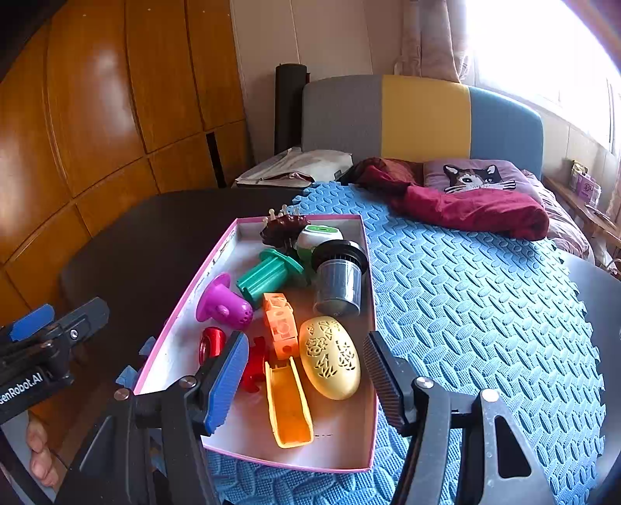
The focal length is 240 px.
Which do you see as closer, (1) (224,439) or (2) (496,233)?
(1) (224,439)

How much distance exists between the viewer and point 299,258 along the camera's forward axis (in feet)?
0.885

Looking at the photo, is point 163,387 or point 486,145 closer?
point 163,387

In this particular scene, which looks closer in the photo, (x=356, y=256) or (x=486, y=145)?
(x=356, y=256)

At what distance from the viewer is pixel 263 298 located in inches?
8.83

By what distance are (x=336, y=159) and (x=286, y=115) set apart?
1.752ft

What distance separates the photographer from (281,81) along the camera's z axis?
3.078ft

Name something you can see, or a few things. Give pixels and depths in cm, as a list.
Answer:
- yellow perforated egg (330, 357): 16.5 cm
- dark red cloth (466, 206): 32.6 cm
- orange trough (289, 404): 15.1 cm
- orange block (280, 323): 18.0 cm
- cat cushion (474, 177): 59.3 cm
- red can (212, 344): 18.7 cm

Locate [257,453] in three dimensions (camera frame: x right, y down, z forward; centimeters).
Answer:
(-3.6, 13.4, 13.5)

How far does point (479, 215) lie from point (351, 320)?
296 millimetres

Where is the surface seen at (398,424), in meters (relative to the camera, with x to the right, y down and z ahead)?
(0.031, 0.051, 0.063)

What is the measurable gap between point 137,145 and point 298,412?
3.605ft

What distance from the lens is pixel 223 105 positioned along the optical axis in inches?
42.41

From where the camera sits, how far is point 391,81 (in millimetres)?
709

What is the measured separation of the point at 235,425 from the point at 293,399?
0.055 meters

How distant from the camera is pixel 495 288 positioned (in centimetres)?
23.2

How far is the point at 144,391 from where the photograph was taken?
0.151 metres

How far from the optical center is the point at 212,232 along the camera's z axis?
1.395ft
